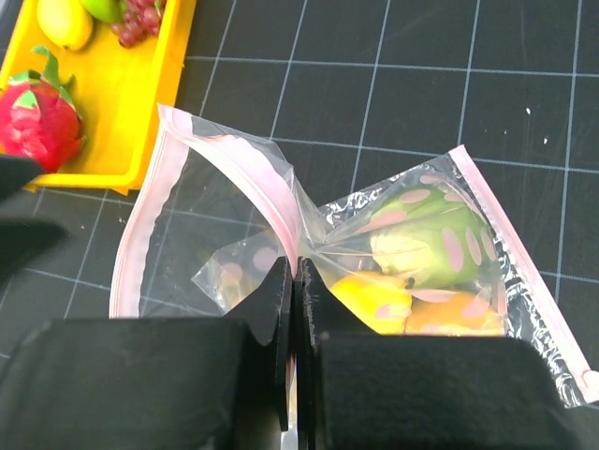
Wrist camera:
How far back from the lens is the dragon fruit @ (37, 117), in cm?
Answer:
42.3 centimeters.
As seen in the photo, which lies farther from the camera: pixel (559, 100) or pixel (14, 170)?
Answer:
Pixel (559, 100).
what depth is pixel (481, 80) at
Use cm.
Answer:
40.6 centimeters.
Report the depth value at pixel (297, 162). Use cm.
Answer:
42.9 centimeters.
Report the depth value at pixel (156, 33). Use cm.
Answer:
46.4 centimeters.
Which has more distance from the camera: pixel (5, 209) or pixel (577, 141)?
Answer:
Pixel (5, 209).
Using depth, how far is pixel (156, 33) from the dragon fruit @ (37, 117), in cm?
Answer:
17.6 centimeters.
